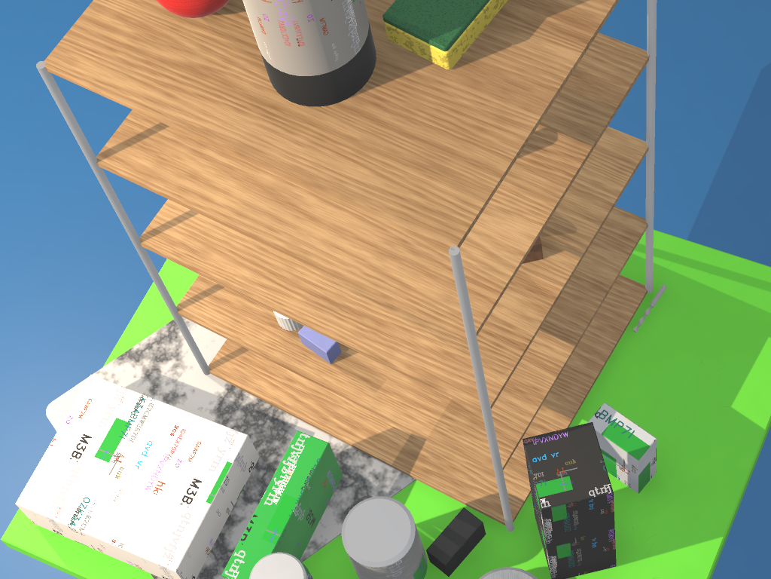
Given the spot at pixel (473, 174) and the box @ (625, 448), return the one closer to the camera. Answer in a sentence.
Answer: I'd say the spot at pixel (473, 174).
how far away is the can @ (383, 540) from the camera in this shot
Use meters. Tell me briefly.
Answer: 1.55 m, roughly.
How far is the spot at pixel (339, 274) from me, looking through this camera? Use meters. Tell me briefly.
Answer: About 1.32 m from the camera.
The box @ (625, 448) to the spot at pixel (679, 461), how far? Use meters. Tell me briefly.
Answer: Roughly 0.11 m.
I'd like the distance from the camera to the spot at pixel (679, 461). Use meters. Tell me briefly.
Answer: 1.66 m.
